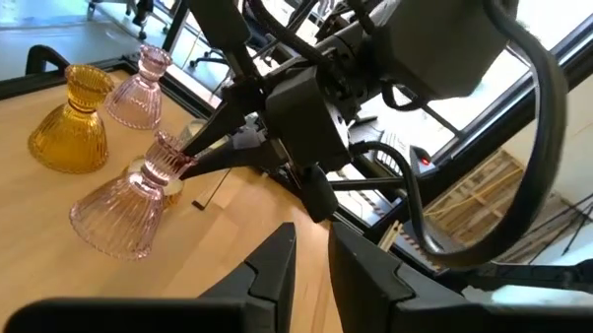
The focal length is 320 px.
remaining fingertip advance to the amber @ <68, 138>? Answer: 19.4 centimetres
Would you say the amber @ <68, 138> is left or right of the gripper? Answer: left
